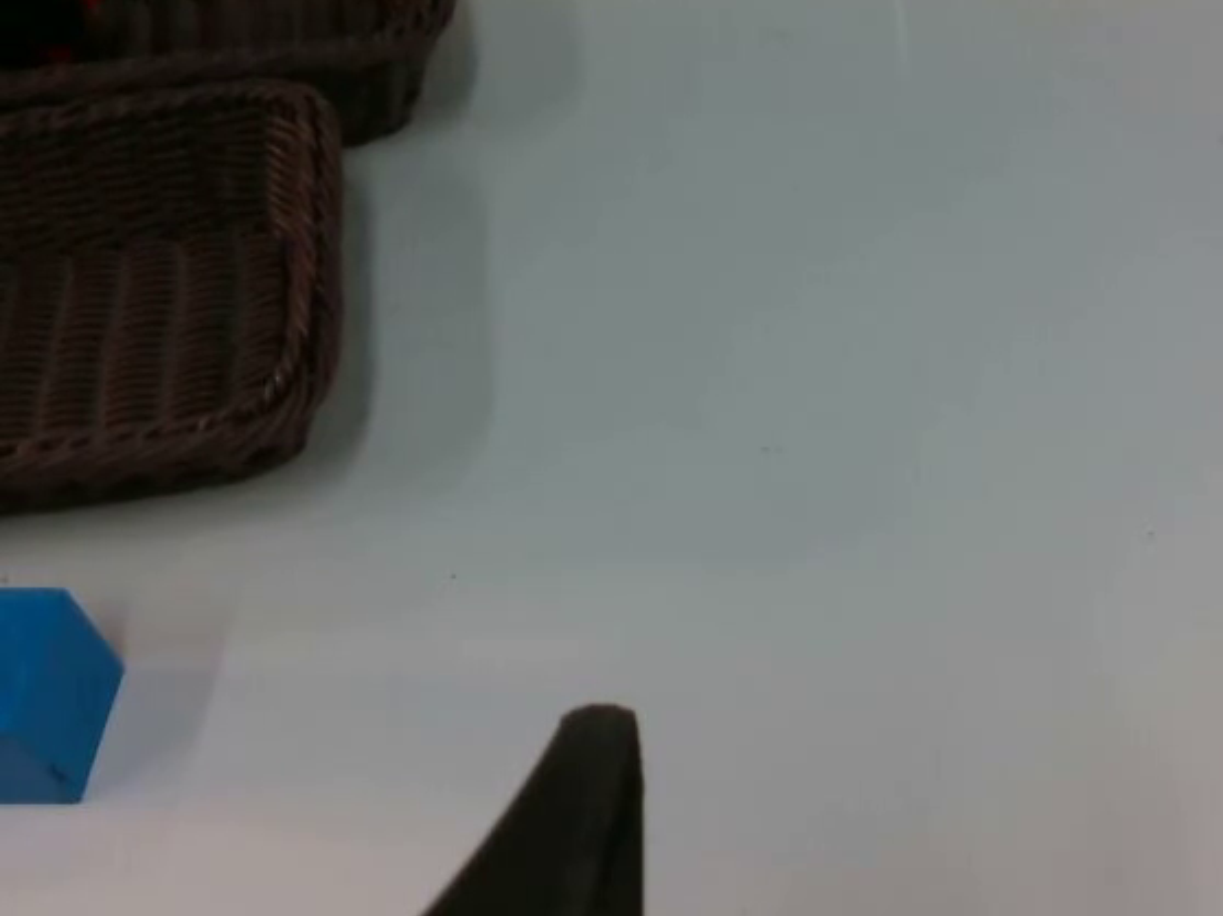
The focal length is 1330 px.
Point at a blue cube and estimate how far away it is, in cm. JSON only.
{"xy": [47, 691], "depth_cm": 39.7}
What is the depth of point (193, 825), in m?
0.41
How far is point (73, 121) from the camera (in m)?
0.54
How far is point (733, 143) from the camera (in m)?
0.61
